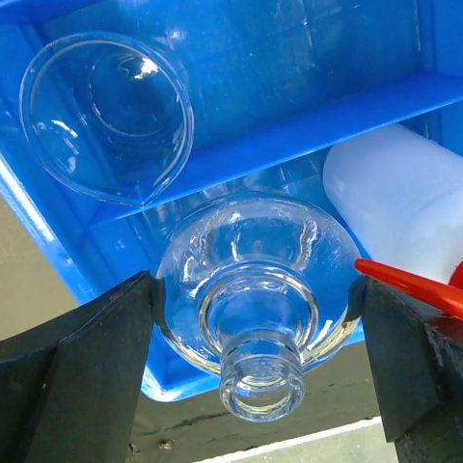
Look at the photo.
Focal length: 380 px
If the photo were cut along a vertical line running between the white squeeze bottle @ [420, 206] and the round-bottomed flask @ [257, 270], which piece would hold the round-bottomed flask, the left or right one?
left
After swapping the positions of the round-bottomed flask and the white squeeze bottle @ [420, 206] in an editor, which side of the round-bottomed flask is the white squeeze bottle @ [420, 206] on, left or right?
left
